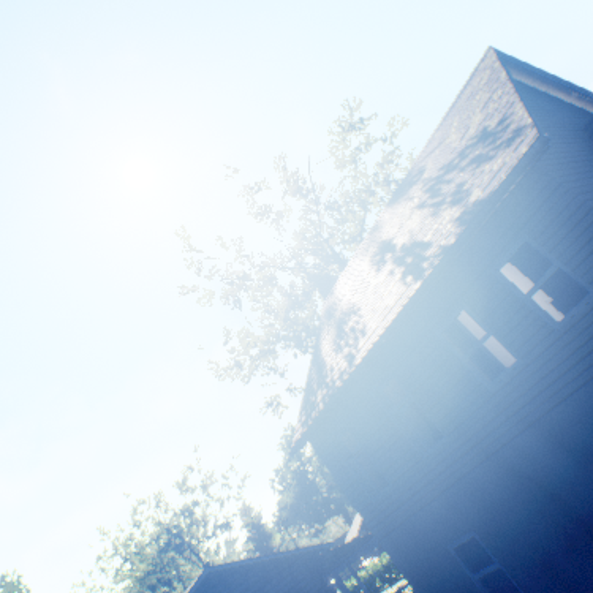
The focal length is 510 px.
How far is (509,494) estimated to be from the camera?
11461mm

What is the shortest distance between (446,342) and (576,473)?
3.33 metres

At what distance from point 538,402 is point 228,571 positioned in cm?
1870

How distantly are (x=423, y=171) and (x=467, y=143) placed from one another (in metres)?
2.84

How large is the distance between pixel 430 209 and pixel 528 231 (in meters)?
3.49

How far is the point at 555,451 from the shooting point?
1053cm

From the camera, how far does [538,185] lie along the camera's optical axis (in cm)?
953

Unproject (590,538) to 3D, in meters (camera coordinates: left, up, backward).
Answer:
(-5.53, -4.54, -10.47)

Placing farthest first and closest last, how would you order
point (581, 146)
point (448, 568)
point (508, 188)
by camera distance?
point (448, 568)
point (581, 146)
point (508, 188)

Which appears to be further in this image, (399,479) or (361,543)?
(361,543)

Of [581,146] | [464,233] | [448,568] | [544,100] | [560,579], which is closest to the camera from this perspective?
[464,233]

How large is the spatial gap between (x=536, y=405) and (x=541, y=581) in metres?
3.85

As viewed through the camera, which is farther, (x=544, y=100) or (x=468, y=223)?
(x=544, y=100)

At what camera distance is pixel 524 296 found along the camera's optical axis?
400 inches

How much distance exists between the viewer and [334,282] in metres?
22.0

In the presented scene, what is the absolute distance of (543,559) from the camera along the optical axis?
11.3m

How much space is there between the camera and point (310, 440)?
15.8m

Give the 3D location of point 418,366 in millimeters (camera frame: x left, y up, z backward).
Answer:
(-2818, -1588, -12372)

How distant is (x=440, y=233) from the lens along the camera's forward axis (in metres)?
11.6

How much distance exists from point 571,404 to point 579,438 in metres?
0.67

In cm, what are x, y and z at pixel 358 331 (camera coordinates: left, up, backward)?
(-168, -92, -1459)

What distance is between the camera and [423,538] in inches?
531

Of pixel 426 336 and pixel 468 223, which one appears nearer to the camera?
pixel 468 223
